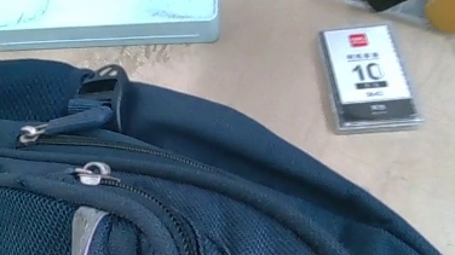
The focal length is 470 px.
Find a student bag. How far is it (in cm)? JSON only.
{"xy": [294, 219], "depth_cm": 12.4}
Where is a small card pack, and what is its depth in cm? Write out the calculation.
Position in the image: (370, 77)
Endpoints: (327, 86), (405, 72)
Apparent size = sqrt((405 - 327)**2 + (86 - 72)**2) = 79 px
True size ~ 5.4 cm
Depth = focal length * true size / apparent size = 470 * 5.4 / 79 = 32.1 cm
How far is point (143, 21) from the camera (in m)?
0.360
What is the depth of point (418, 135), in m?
0.312
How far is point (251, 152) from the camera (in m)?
0.178
